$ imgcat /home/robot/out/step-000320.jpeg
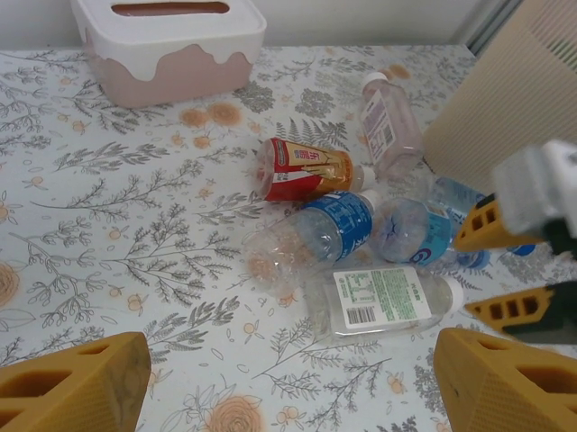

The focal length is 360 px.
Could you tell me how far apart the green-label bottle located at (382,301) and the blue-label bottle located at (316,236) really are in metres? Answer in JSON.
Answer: {"estimate_m": 0.088}
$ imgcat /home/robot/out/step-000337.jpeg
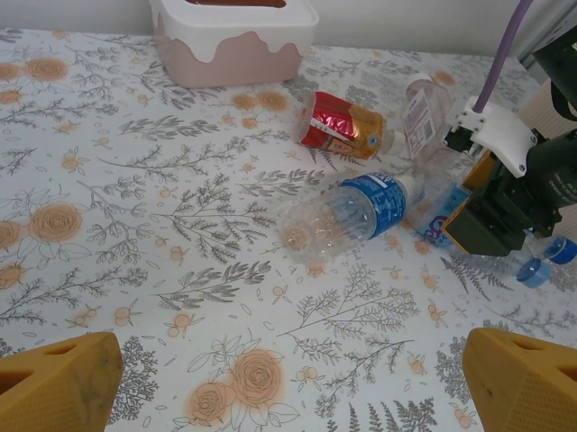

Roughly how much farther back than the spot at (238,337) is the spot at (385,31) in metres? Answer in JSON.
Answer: {"estimate_m": 0.362}
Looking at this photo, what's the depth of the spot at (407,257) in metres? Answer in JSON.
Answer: {"estimate_m": 0.400}
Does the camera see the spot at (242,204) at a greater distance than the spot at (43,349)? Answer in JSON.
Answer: {"estimate": true}
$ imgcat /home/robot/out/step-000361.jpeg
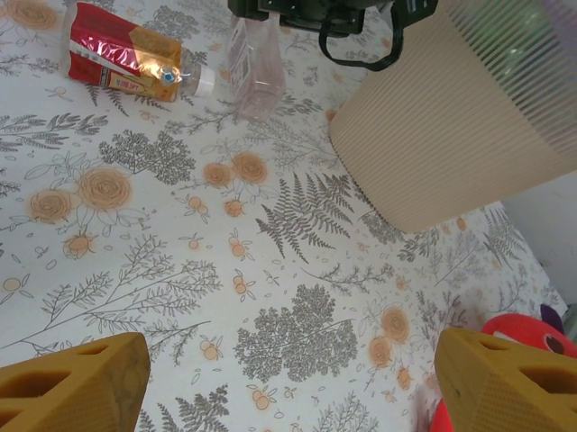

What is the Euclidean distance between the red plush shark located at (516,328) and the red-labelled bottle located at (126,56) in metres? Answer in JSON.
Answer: {"estimate_m": 0.474}
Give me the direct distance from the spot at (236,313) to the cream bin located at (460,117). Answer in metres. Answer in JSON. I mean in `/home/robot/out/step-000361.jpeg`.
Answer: {"estimate_m": 0.275}
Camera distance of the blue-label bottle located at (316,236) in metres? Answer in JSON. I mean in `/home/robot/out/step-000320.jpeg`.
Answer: {"estimate_m": 0.317}
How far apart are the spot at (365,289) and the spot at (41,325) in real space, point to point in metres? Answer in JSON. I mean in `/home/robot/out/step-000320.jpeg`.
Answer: {"estimate_m": 0.268}
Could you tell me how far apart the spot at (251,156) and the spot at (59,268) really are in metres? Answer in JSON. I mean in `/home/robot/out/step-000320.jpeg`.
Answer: {"estimate_m": 0.228}
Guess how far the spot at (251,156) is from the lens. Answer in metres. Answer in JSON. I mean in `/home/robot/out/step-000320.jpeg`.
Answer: {"estimate_m": 0.422}
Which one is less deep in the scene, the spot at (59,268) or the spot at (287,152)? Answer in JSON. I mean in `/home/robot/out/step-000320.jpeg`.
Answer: {"estimate": "spot at (59,268)"}
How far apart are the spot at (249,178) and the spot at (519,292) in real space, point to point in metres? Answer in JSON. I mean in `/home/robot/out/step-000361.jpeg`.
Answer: {"estimate_m": 0.463}
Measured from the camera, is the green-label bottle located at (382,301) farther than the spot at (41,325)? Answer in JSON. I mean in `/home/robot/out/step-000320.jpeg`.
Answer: {"estimate": true}
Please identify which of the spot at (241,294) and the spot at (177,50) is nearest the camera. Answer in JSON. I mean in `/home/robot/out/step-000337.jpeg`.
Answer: {"estimate": "spot at (241,294)"}
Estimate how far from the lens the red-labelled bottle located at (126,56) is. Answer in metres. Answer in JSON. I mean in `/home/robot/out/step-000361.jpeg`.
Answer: {"estimate_m": 0.306}
